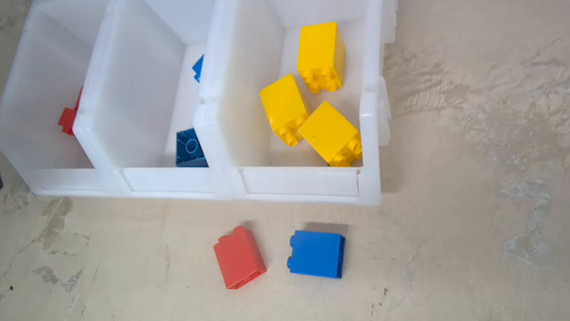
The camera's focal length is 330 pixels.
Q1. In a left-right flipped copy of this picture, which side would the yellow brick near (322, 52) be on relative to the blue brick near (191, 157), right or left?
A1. Left.

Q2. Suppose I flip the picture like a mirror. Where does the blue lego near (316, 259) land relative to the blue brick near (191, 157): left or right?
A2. Left.

